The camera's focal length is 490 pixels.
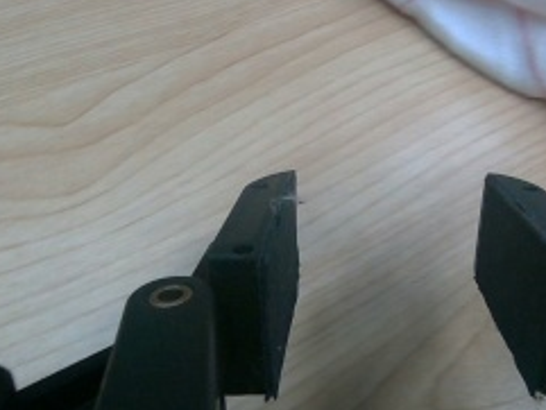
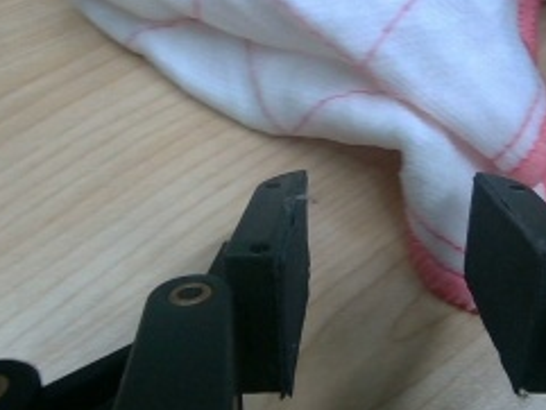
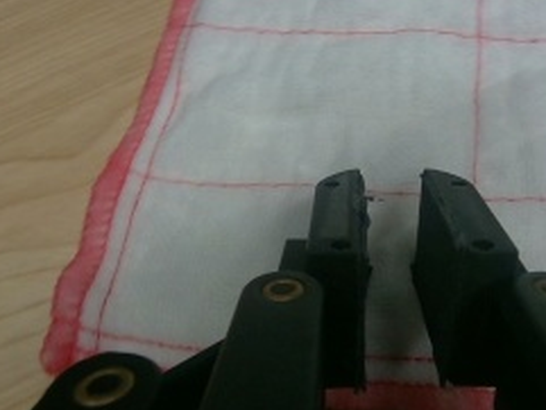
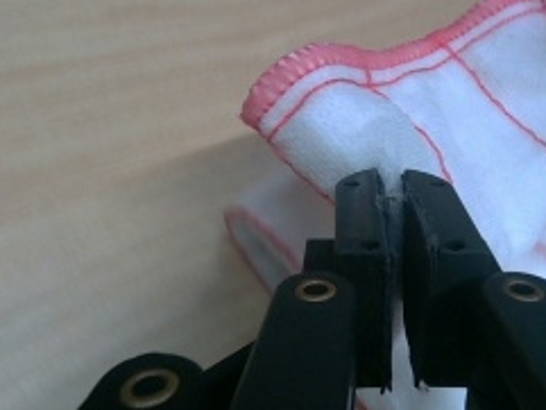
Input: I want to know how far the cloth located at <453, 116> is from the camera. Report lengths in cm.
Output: 12.4 cm
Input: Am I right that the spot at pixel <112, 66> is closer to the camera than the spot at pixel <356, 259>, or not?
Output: no
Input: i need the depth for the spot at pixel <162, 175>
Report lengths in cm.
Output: 16.2 cm
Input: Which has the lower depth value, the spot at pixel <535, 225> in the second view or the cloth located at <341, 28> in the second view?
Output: the spot at pixel <535, 225> in the second view
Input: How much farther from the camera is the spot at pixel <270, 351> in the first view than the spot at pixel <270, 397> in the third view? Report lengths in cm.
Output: 2.5 cm
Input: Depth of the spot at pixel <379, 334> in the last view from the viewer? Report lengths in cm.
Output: 7.8 cm
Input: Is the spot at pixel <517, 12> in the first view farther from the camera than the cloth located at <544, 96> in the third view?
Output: yes
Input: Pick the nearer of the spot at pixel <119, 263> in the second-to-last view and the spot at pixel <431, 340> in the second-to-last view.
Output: the spot at pixel <431, 340> in the second-to-last view
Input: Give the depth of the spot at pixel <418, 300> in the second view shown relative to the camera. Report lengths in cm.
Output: 11.4 cm
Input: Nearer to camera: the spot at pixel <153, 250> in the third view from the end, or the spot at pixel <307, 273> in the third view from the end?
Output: the spot at pixel <307, 273> in the third view from the end
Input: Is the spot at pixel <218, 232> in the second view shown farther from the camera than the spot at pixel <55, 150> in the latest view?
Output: no
